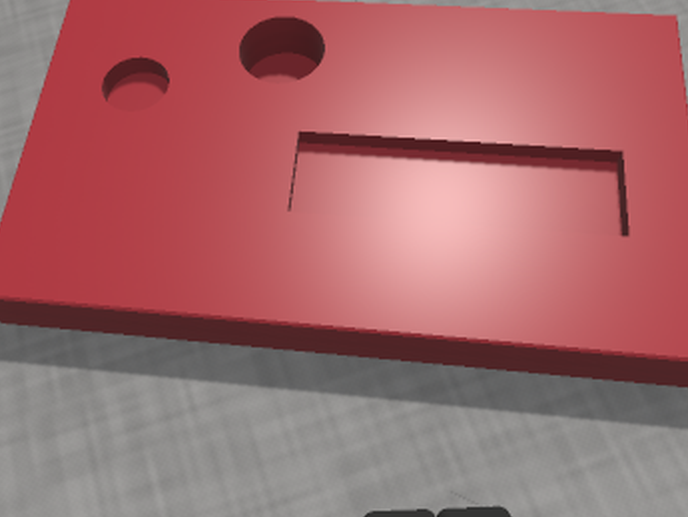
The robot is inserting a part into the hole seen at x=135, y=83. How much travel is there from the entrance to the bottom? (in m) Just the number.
0.005
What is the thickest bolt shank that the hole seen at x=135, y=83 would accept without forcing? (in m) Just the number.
0.015
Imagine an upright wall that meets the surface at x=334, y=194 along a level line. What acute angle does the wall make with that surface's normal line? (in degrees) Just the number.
0
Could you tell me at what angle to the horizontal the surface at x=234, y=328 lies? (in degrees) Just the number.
88
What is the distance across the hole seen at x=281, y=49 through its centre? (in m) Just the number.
0.019
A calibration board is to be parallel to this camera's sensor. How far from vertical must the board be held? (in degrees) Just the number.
63
